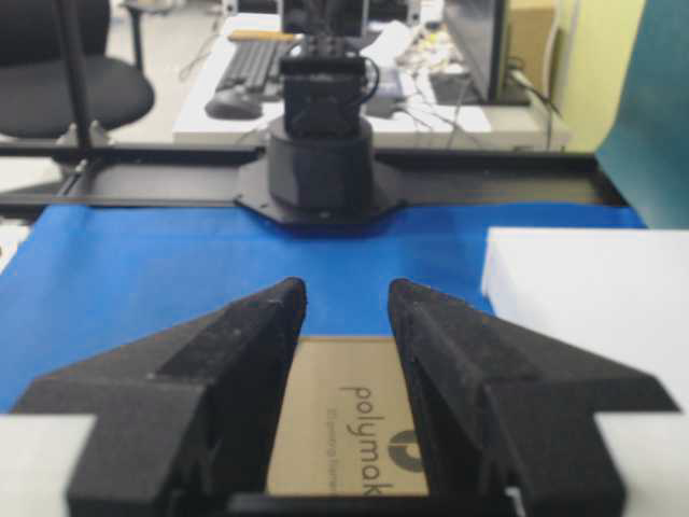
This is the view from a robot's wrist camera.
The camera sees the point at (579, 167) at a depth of 76.6 centimeters.
